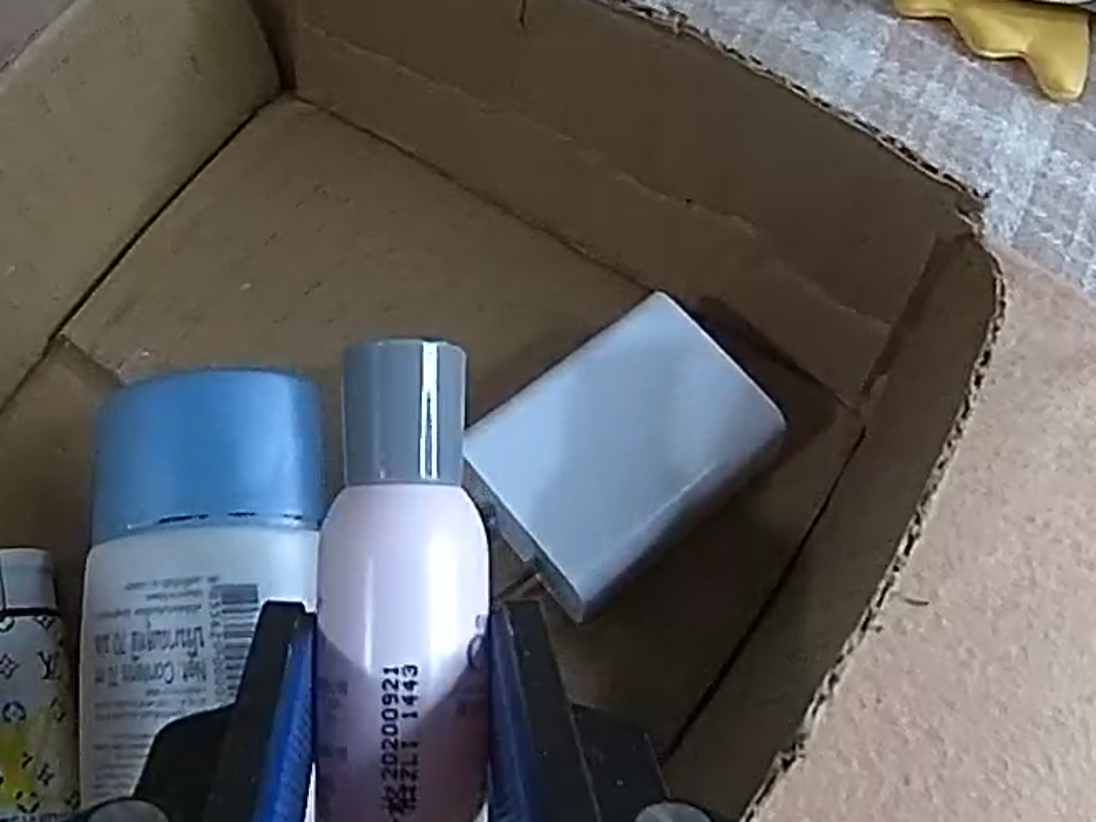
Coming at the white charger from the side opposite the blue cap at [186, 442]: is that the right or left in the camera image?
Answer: right
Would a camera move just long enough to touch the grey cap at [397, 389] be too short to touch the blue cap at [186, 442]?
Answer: yes
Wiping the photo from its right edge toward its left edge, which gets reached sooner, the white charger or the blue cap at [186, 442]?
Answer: the white charger
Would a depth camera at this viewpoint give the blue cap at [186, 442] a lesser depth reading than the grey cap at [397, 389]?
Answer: no
